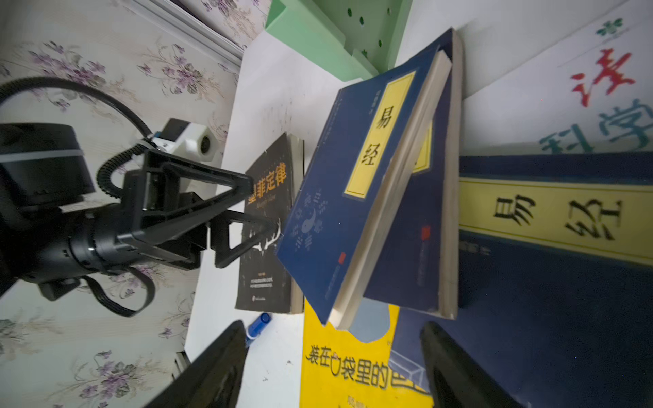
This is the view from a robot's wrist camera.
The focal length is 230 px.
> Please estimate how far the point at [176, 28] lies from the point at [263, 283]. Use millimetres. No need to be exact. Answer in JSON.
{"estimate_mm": 622}
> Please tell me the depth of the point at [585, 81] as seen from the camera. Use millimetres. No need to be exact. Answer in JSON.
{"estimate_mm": 123}
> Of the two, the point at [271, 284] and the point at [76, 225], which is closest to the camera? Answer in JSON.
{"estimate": "point at [76, 225]"}
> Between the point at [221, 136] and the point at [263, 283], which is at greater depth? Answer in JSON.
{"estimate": "point at [221, 136]"}
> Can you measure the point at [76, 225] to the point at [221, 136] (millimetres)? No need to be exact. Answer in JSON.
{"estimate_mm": 487}
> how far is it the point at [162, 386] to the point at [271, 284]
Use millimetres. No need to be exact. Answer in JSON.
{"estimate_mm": 516}
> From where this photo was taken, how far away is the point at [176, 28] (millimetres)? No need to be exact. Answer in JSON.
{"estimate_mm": 552}
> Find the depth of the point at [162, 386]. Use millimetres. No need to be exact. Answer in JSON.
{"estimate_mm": 538}
